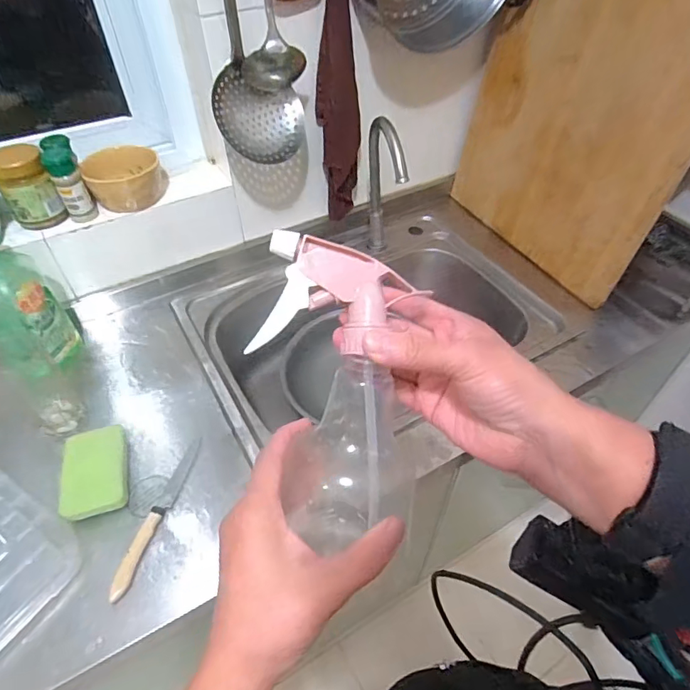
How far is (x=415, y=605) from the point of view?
1085 mm

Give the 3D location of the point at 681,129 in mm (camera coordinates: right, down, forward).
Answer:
(438, -280, 629)

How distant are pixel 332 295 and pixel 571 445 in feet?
0.482

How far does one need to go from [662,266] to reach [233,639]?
2.830 ft

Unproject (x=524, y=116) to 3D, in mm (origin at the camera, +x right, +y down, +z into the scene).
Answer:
(306, -389, 822)

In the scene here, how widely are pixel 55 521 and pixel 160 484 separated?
0.417 ft

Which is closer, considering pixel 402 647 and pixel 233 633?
pixel 233 633

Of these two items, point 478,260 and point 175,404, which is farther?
point 478,260

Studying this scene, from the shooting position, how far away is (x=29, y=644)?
0.505 metres

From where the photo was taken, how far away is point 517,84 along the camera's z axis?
0.815m

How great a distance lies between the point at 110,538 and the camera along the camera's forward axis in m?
0.584

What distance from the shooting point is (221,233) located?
2.940 feet

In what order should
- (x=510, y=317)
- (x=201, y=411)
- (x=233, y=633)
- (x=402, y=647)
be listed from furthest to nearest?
(x=402, y=647), (x=510, y=317), (x=201, y=411), (x=233, y=633)

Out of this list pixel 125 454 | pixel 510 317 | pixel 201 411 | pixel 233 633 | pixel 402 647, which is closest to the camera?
pixel 233 633

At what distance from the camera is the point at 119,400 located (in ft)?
2.365

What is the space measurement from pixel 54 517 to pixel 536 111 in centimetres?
92.8

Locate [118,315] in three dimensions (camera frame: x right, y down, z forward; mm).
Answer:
(-397, -52, 846)

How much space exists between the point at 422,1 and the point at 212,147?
42.3 cm

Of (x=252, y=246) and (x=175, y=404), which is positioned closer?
(x=175, y=404)

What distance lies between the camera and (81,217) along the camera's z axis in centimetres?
75.2

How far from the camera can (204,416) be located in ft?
2.283

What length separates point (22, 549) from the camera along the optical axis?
56.7 cm

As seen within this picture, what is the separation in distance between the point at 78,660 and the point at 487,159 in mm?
966
